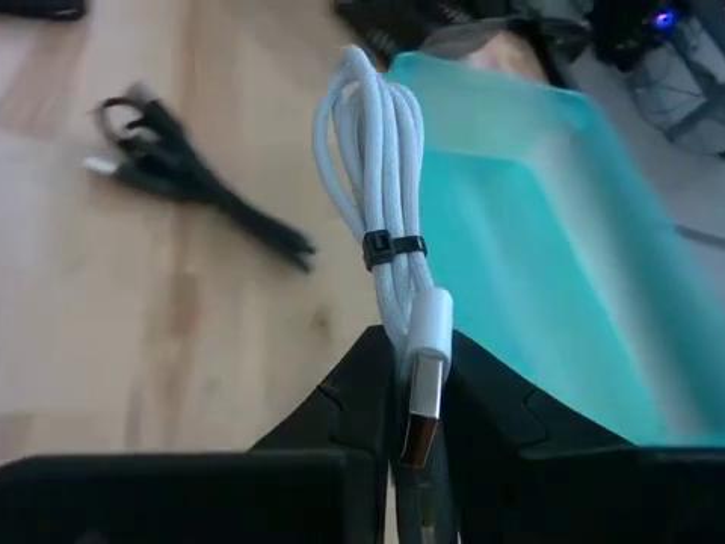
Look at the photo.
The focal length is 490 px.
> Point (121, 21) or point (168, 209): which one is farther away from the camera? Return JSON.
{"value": "point (121, 21)"}
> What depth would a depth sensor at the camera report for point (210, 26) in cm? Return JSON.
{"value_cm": 32.2}
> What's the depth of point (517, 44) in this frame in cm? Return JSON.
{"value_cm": 51.1}
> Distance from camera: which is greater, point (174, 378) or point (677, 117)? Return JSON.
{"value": "point (677, 117)"}
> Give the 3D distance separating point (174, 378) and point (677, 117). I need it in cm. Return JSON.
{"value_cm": 356.0}
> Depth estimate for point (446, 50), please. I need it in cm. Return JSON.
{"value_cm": 37.7}
